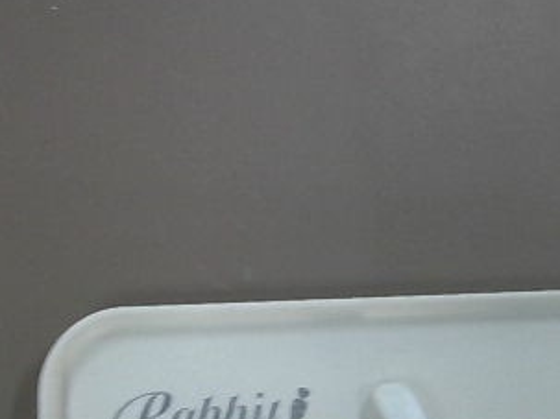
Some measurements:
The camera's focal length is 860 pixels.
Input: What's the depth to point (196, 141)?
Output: 32.6 centimeters.
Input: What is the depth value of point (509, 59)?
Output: 37.1 centimeters.
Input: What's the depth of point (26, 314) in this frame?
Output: 29.4 centimeters.
